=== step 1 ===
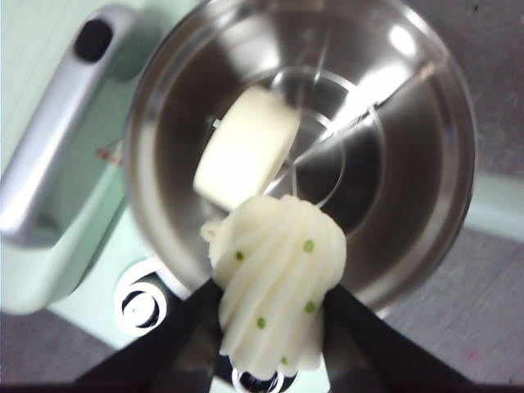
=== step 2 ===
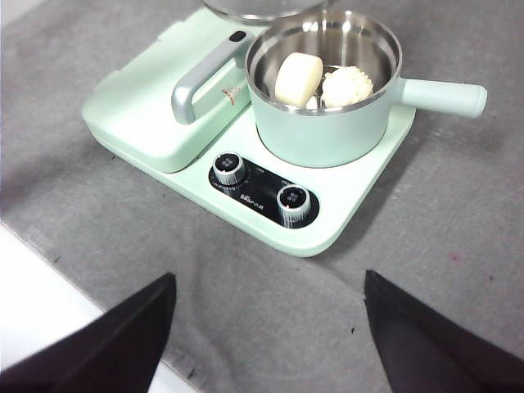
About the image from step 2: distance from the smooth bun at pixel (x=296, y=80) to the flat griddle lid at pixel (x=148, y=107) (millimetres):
178
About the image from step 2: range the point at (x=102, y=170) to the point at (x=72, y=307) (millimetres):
188
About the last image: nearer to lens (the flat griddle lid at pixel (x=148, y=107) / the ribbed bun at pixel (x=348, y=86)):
ribbed bun
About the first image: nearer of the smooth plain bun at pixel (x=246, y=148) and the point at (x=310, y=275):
point at (x=310, y=275)
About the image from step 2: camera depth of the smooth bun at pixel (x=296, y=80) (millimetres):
388
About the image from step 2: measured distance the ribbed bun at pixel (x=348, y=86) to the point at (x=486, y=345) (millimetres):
326
